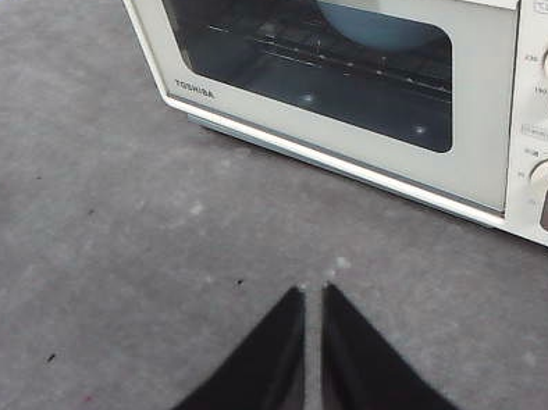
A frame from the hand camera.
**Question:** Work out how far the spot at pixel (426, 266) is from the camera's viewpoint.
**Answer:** 39.6 centimetres

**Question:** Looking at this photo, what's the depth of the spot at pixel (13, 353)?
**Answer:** 41.1 centimetres

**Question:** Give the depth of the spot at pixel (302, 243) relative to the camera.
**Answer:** 42.8 centimetres

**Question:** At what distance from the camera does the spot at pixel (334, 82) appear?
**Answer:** 38.6 centimetres

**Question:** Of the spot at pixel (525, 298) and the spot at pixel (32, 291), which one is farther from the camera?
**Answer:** the spot at pixel (32, 291)

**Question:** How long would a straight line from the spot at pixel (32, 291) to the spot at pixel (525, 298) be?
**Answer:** 32.0 centimetres

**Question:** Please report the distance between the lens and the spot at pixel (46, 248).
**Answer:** 47.0 centimetres

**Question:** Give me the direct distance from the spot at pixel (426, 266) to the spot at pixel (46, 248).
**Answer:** 27.0 centimetres

